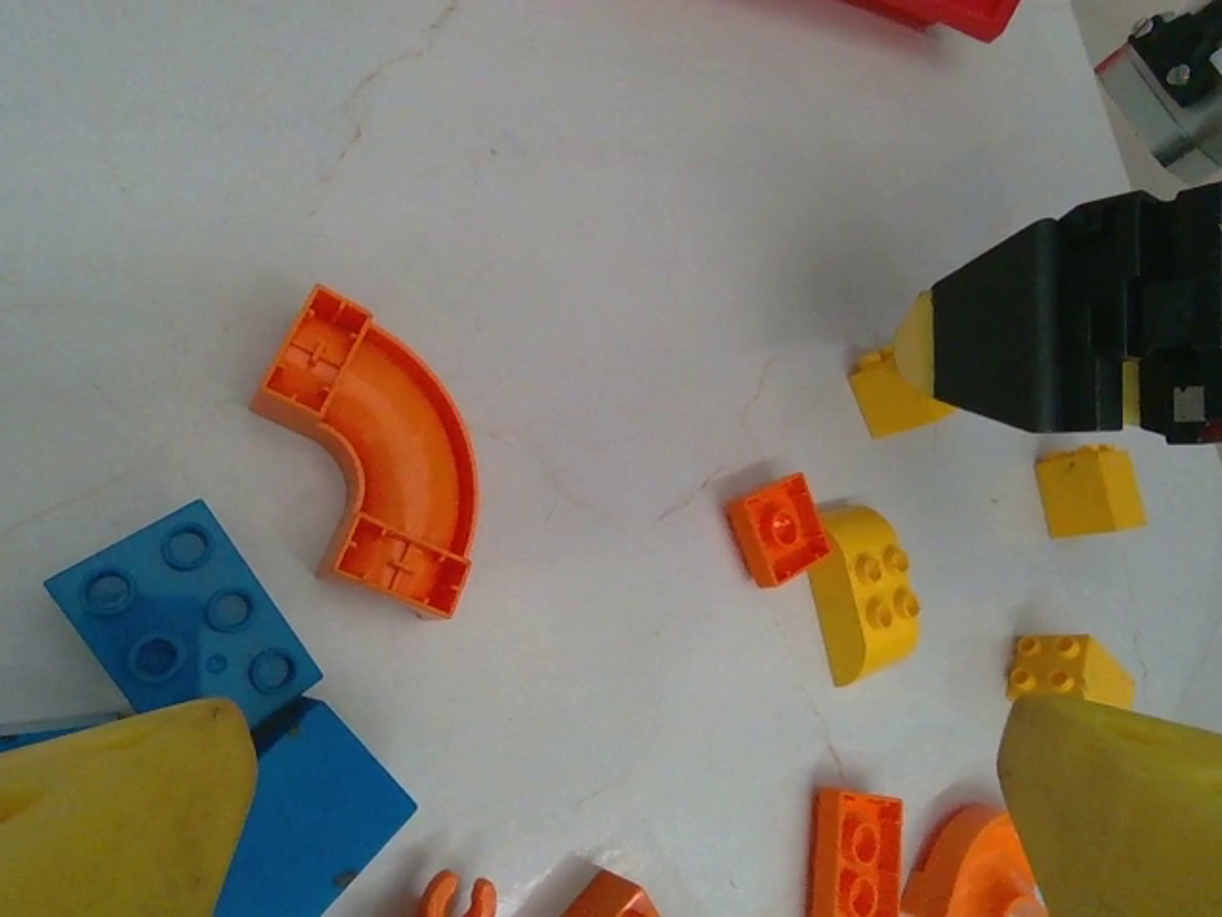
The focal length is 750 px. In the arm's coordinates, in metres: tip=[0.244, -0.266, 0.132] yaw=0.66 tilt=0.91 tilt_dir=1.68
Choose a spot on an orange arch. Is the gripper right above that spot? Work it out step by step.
Orange arch: at (382, 449)
Where the gripper would land: (363, 710)
Offset right in the image ~ -0.004 m
Offset up in the image ~ 0.065 m
Image right, in the arm's axes = (cos(yaw), sin(yaw)) = (cos(0.66), sin(0.66)) = (0.790, 0.613)
Image up, in the arm's axes = (-sin(yaw), cos(yaw)) = (-0.613, 0.790)
Move = offset right * image right + offset up * image up = -0.004 * (0.790, 0.613) + 0.065 * (-0.613, 0.790) = (-0.043, 0.049) m
Goal = tip + move = (0.244, -0.266) + (-0.043, 0.049) = (0.201, -0.217) m
Distance to move = sqrt((-0.043)**2 + 0.049**2) = 0.065 m
Lined up (within 0.02 m)? 0.065 >= 0.02, so no
